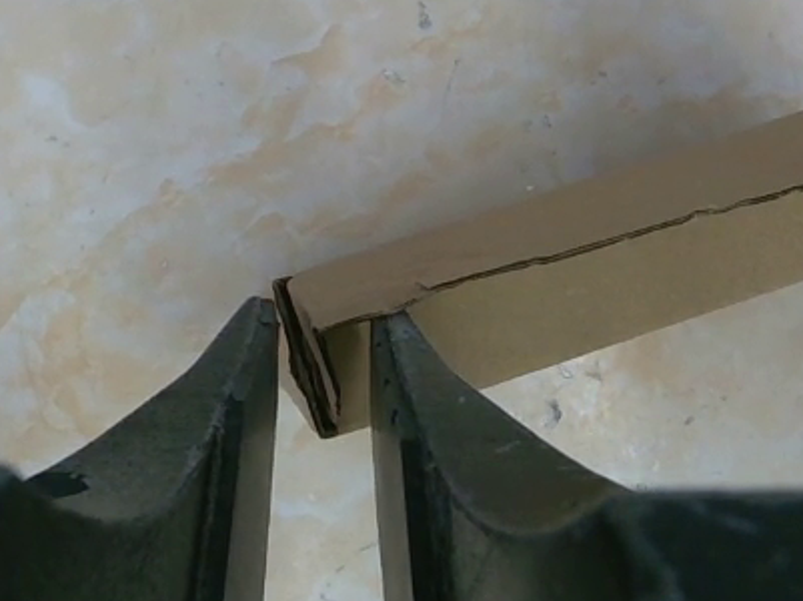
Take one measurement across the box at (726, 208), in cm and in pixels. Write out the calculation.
True size ≈ 3.0 cm
Endpoints: (706, 144), (754, 293)
Apparent size = √((754 - 706)² + (293 - 144)²) = 157 px
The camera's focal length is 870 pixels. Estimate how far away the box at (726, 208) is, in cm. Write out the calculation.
Distance from the camera = focal length × true size / apparent size = 870 × 3.0 / 157 = 16.6 cm
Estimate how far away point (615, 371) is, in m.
0.297
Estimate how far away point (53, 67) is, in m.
0.297
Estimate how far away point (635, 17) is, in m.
0.318
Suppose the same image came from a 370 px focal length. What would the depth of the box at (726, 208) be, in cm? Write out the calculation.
Distance from the camera = focal length × true size / apparent size = 370 × 3.0 / 157 = 7.1 cm
